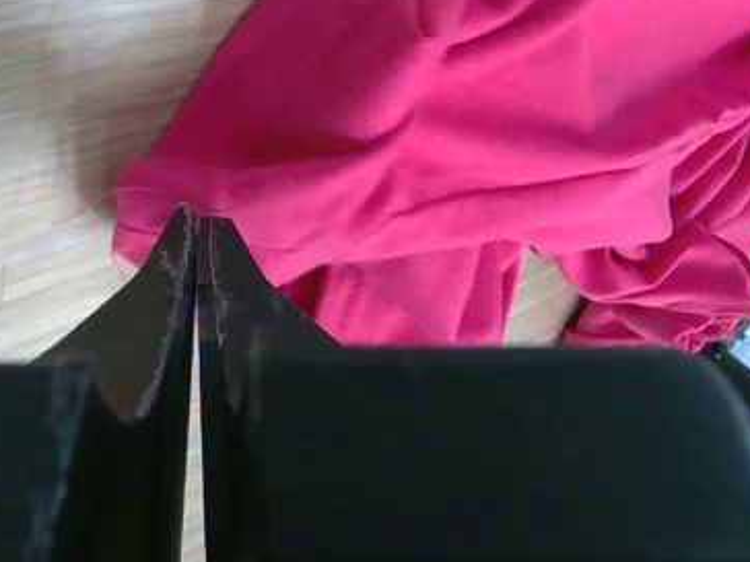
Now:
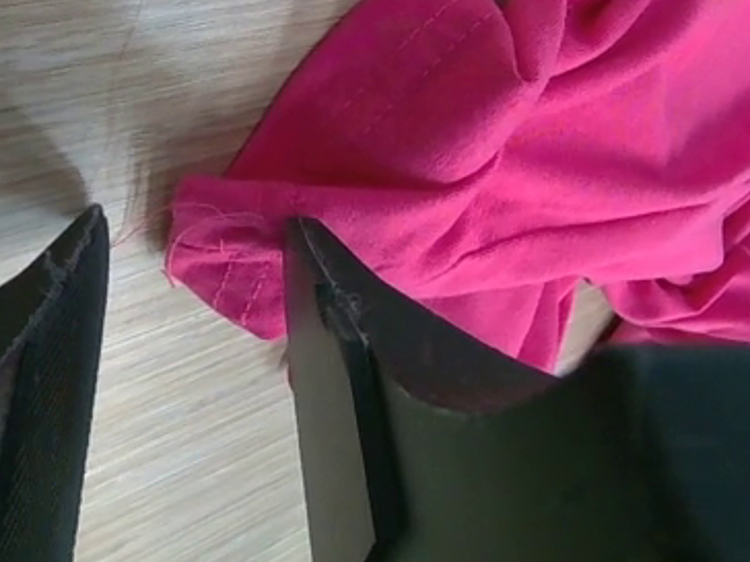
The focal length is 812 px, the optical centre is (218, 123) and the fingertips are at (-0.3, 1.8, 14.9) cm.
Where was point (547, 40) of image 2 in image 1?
[449, 3]
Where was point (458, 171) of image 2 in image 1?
[374, 128]
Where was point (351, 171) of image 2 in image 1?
[279, 136]
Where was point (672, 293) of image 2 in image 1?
[627, 267]
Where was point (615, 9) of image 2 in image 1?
out of view
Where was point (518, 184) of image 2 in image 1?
[442, 146]
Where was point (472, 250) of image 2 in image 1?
[402, 210]
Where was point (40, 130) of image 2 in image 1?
out of view
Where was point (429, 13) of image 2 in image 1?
out of view
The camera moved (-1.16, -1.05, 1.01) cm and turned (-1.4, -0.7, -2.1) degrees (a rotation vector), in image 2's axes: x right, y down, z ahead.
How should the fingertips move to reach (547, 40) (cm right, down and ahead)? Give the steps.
In image 1: (449, 3)
Lens distortion: small
Without the rotation = (449, 3) rotated by (1.4, 0.7, 2.1) degrees = (465, -9)
Parallax in x = 465 - 547 = -82 px
Pixels from centre = 465 - 218 = 247 px
Depth = (focal length × move right - pixels from centre × move ahead) / parallax = (812 × (-1.16) - 247 × 1.01) / (-82) = (-941.92 - 249.47) / (-82) = -1191.39 / (-82) = 14.5 cm
Right of the camera = (x - centre x) × depth / focal length = (547 - 218) × 14.5 / 812 = 5.9 cm
Down from the camera = (y - centre y) × depth / focal length = (40 - 123) × 14.5 / 812 = -1.5 cm
From the fingertips = (right, down, depth) - fingertips = (5.9, -1.5, 14.5) - (-0.3, 1.8, 14.9) = (6.2, -3.3, -0.4) cm
Would closing now pinch that exact spot? no
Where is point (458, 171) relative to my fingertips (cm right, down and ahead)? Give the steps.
In image 1: (374, 128)
Lens distortion: small
Without the rotation = (374, 128) rotated by (1.4, 0.7, 2.1) degrees = (384, 114)
Parallax in x = 384 - 458 = -74 px
Pixels from centre = 384 - 218 = 166 px
Depth = (focal length × move right - pixels from centre × move ahead) / parallax = (812 × (-1.16) - 166 × 1.01) / (-74) = (-941.92 - 167.66) / (-74) = -1109.58 / (-74) = 15.0 cm
Right of the camera = (x - centre x) × depth / focal length = (458 - 218) × 15.0 / 812 = 4.4 cm
Down from the camera = (y - centre y) × depth / focal length = (171 - 123) × 15.0 / 812 = 0.9 cm
From the fingertips = (right, down, depth) - fingertips = (4.4, 0.9, 15.0) - (-0.3, 1.8, 14.9) = (4.7, -0.9, 0.1) cm
Would closing now pinch that exact spot? maybe
